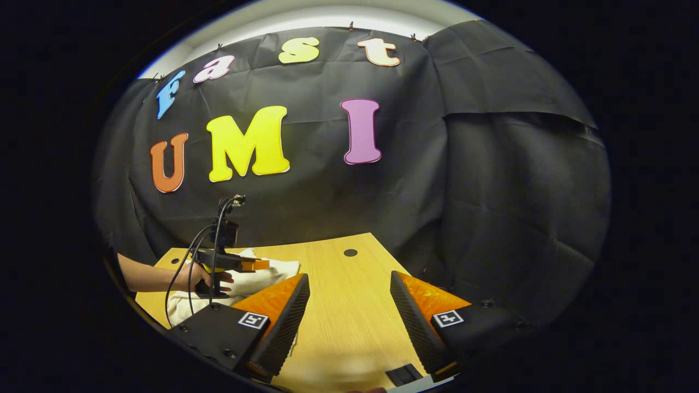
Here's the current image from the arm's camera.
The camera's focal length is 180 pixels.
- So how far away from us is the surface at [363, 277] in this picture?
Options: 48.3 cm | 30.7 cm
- 48.3 cm
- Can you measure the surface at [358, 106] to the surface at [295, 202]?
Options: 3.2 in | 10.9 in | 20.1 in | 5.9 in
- 20.1 in
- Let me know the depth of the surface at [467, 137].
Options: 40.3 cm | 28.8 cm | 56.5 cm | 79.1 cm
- 56.5 cm
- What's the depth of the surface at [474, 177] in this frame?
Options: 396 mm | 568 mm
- 568 mm
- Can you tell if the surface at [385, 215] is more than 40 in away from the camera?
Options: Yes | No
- No
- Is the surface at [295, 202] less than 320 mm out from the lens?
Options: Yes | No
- No
